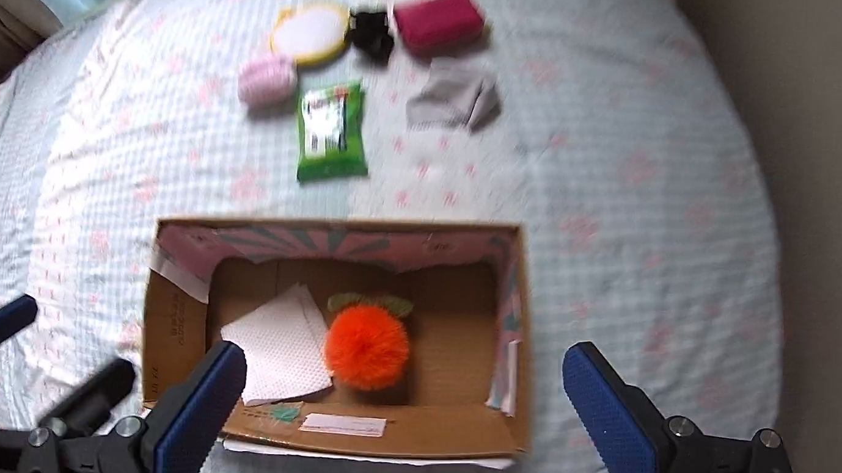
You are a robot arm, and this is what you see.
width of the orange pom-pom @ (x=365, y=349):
3 in.
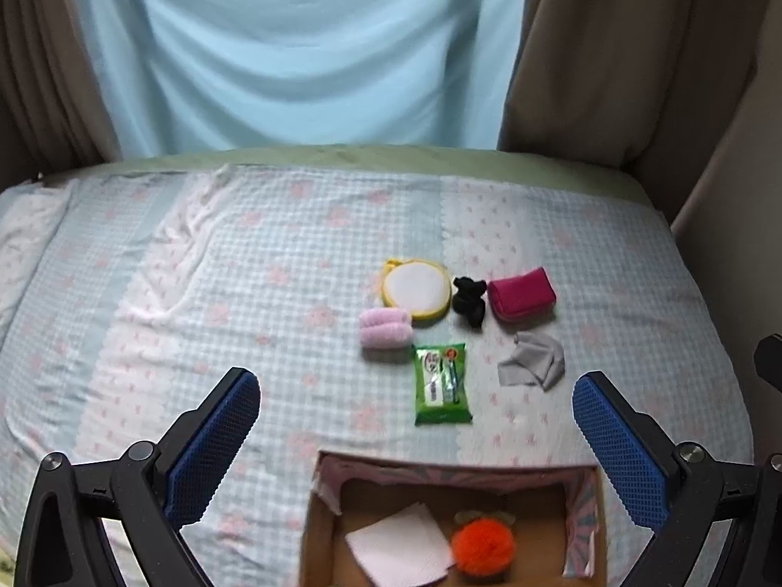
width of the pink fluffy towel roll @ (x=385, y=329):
3 in.
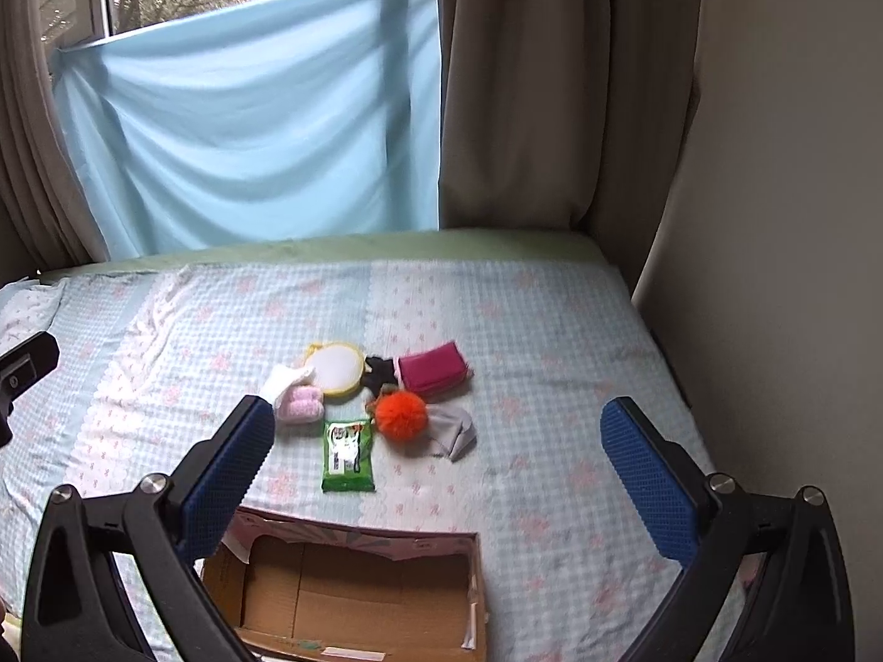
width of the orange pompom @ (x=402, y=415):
3 in.
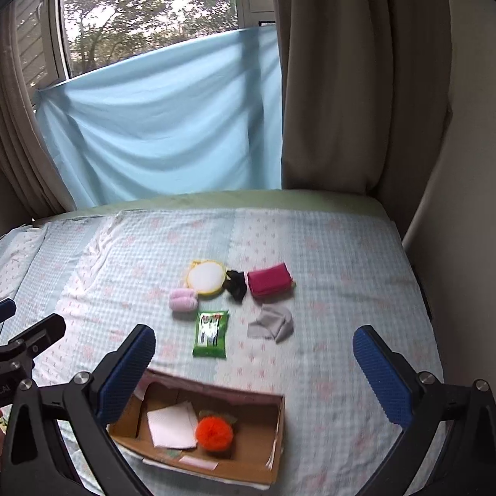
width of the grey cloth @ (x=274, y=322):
3 in.
